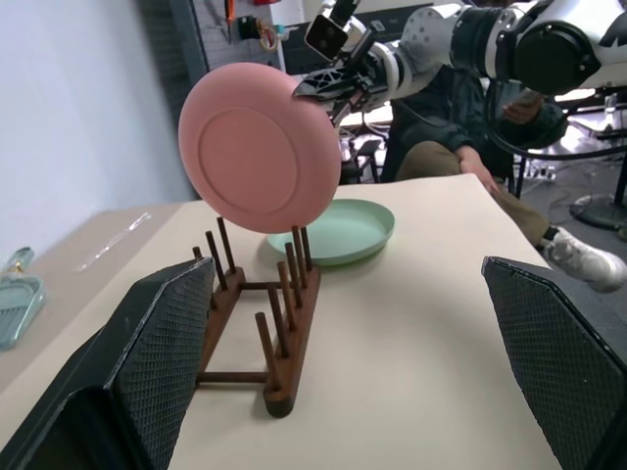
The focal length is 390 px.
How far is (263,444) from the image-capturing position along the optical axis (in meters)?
0.29

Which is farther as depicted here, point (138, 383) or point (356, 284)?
point (356, 284)

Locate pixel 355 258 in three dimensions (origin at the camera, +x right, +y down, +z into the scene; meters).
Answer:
(0.051, 0.028, 0.487)

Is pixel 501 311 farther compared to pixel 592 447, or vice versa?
pixel 501 311

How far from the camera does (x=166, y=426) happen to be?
7.0cm

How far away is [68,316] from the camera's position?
0.48m

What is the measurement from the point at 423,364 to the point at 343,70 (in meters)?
0.30

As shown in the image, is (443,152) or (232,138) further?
(443,152)

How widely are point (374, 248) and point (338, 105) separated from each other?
19.0 centimetres

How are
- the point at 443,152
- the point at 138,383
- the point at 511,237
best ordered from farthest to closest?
the point at 443,152 → the point at 511,237 → the point at 138,383

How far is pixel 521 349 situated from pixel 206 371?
1.075 feet

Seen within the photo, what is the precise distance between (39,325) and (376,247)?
437 millimetres

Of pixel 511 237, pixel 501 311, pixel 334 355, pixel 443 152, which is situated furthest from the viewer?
pixel 443 152

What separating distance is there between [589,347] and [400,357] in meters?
0.30

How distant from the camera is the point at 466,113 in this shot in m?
1.01

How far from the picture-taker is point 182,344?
0.261 feet

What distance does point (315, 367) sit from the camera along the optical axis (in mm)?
351

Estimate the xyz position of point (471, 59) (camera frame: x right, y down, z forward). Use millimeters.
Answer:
(154, -174, 373)

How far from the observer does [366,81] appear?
0.40 metres

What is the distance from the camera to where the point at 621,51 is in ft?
0.91

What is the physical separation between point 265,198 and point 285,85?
0.12 meters

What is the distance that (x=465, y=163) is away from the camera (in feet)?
2.98

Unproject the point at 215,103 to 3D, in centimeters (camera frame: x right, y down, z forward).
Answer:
(-9.4, -12.6, 36.4)
